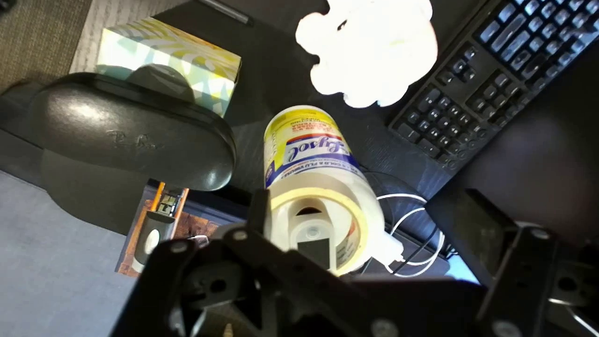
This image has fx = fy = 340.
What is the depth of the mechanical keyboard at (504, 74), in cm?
45.8
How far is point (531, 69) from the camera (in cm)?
43.7
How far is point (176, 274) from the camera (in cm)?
9.5
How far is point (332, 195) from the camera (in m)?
0.261
